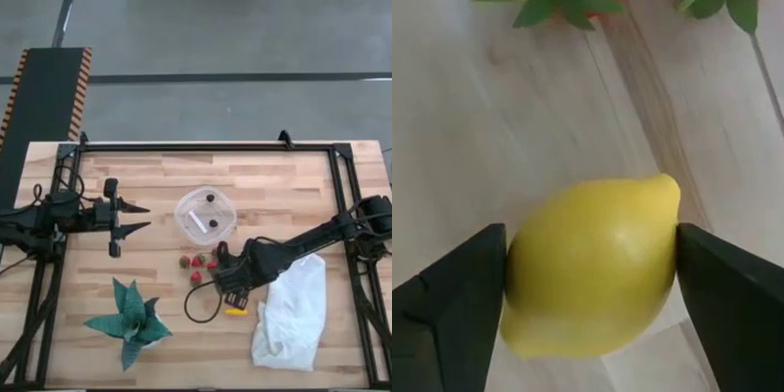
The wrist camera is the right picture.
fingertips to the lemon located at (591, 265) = 1.6 cm.
